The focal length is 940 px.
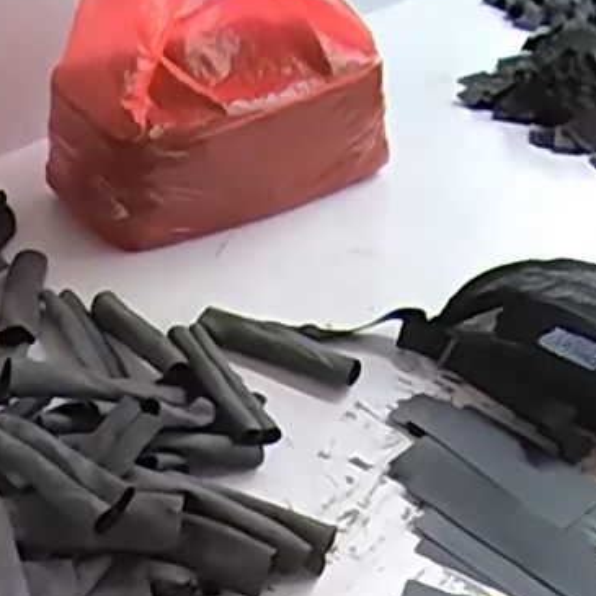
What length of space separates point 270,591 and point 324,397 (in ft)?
0.68

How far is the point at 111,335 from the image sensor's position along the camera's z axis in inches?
32.68

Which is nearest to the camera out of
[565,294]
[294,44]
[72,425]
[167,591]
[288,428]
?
[167,591]

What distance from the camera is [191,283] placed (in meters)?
1.04

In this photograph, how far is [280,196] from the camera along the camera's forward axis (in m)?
1.00

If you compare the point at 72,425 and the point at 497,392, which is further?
the point at 497,392

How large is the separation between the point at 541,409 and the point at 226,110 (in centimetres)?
41.0

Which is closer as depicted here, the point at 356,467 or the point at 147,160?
the point at 356,467

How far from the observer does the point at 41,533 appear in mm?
578

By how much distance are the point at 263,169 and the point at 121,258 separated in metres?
0.18

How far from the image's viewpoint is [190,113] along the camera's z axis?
89.5cm

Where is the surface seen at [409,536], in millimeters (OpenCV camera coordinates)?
(78, 168, 665)

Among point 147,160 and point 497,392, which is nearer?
point 497,392

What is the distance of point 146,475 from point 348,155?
0.58 m

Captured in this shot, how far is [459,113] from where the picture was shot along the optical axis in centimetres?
131.2

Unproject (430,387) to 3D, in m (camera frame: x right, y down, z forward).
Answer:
(0.112, 0.076, 0.803)

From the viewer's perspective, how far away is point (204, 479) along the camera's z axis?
26.67 inches

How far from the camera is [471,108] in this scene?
130.3 centimetres

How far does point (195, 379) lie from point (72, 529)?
0.654 ft

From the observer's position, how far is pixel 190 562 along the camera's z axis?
0.60m

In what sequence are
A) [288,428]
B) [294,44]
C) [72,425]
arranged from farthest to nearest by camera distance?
[294,44] → [288,428] → [72,425]

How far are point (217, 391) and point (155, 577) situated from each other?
17.7 centimetres

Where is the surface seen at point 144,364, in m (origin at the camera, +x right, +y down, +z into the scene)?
(-0.127, 0.056, 0.778)
